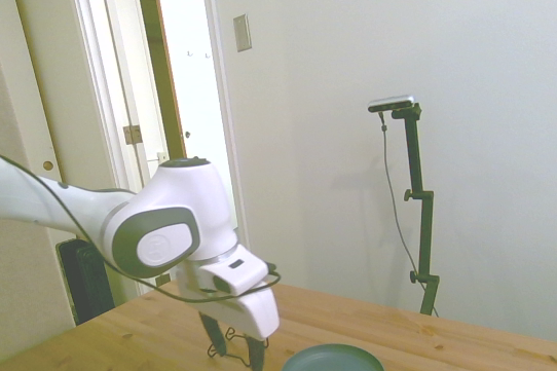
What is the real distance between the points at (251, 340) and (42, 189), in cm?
35.3
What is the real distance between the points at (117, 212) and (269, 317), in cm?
24.7
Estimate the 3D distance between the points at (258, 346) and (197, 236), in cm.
21.4
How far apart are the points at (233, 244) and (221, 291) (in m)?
0.069
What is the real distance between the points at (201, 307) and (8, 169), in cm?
34.0
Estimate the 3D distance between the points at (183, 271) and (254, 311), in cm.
16.2
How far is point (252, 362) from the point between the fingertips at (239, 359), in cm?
5.4
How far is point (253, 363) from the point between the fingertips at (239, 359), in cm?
5.6
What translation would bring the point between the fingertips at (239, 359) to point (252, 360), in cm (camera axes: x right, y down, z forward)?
2.2, -1.6, -5.1
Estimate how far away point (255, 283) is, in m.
0.547
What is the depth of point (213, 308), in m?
0.627
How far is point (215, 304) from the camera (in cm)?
61.7
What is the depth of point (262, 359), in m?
0.637
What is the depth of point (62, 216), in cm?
52.9
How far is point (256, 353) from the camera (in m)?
0.618
